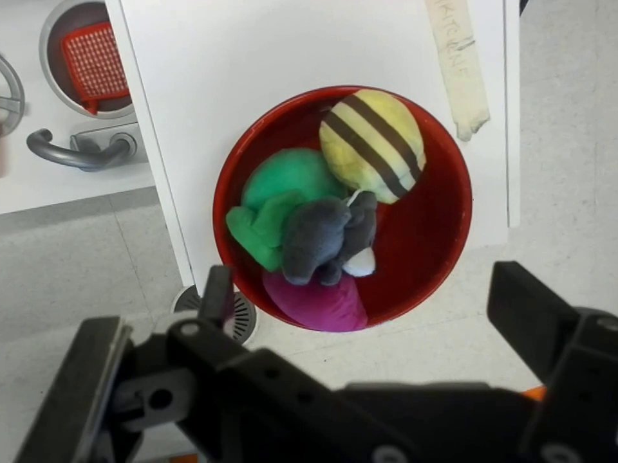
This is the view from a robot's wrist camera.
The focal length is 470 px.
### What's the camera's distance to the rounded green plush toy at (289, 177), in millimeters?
The rounded green plush toy at (289, 177) lies at roughly 281 mm from the camera.

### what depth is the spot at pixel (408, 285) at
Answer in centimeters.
In this image, the depth of the spot at pixel (408, 285) is roughly 32.4 cm.

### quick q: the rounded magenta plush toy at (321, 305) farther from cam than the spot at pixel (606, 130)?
No.

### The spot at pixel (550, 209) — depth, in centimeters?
The distance from the camera to the spot at pixel (550, 209) is 124.8 cm.

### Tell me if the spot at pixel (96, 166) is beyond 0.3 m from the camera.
Yes.

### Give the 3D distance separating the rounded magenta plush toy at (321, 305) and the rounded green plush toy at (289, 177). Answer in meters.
The actual distance between the rounded magenta plush toy at (321, 305) and the rounded green plush toy at (289, 177) is close to 0.079 m.

